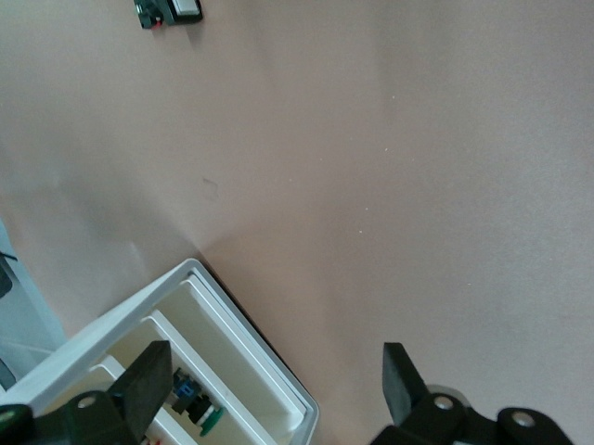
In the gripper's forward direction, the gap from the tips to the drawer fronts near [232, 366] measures 31.6cm.
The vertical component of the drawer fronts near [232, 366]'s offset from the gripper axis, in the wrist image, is 15.9cm down.
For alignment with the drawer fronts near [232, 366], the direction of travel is left.
